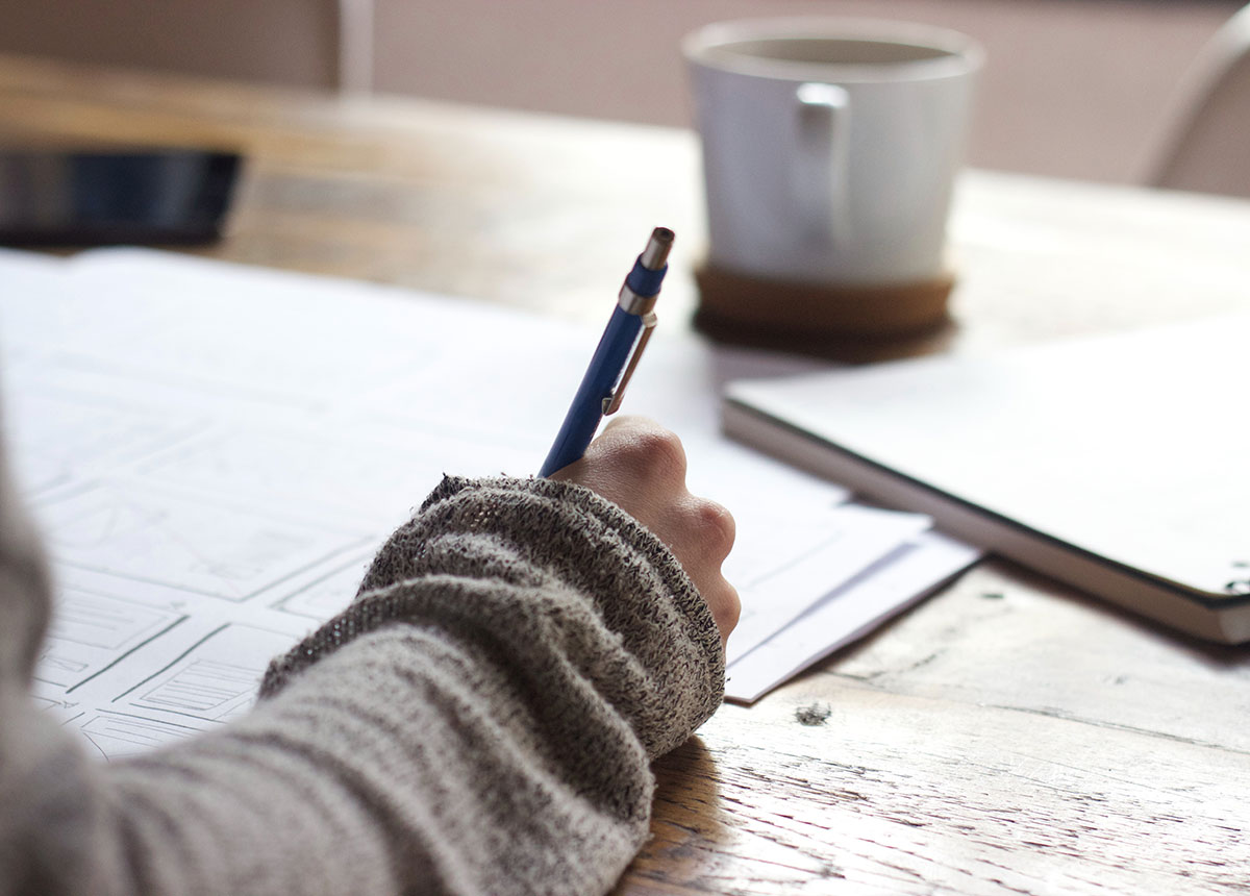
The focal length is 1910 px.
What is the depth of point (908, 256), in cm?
65.6
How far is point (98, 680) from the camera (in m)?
0.43
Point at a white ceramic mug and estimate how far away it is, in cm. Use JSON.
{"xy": [830, 144], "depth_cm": 61.4}
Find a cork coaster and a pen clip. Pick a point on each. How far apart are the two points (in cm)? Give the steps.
Cork coaster: pixel (817, 310), depth ≈ 65.4 cm
Pen clip: pixel (629, 368), depth ≈ 43.9 cm
Difference in the image plane ≈ 7.1 cm
Depth difference = 65.4 - 43.9 = 21.5 cm
Straight-line distance = √(difference in the image plane² + depth difference²) = √(7.1² + 21.5²) = 22.6 cm
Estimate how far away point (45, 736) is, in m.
0.33
